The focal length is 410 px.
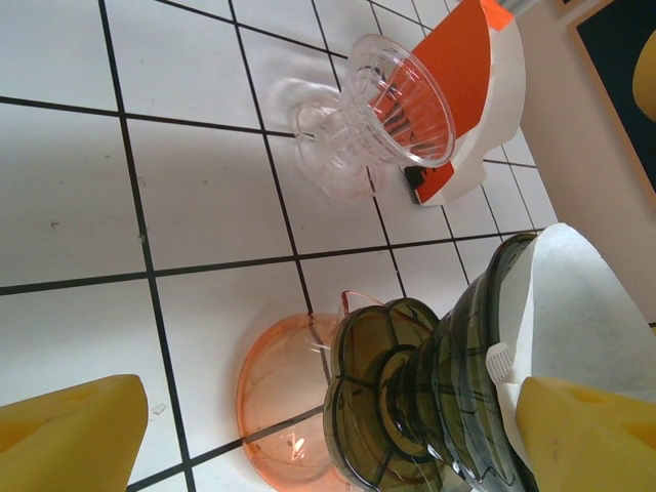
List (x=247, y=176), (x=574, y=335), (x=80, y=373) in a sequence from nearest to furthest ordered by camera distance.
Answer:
(x=574, y=335), (x=80, y=373), (x=247, y=176)

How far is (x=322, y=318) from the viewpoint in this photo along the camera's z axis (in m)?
0.282

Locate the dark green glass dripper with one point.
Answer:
(461, 390)

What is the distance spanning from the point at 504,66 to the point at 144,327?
323 mm

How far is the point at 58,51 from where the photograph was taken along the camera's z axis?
231mm

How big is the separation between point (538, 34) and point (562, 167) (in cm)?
22.8

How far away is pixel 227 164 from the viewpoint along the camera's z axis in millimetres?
277

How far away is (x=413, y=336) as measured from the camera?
19.7 centimetres

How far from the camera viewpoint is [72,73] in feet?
0.761

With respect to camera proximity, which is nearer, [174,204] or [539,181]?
[174,204]

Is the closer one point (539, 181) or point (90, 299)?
point (90, 299)

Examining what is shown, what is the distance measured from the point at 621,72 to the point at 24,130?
733mm

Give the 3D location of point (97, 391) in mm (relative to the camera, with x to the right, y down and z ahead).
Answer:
(-46, 29, 81)

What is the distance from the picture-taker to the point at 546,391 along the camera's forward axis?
83 mm

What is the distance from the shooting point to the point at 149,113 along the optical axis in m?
0.254

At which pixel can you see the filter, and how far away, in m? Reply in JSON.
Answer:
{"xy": [584, 308], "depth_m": 0.149}

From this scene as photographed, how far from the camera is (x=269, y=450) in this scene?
22.7 centimetres

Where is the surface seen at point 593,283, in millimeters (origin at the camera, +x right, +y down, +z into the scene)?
(99, 13, 148)

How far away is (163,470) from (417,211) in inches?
11.72
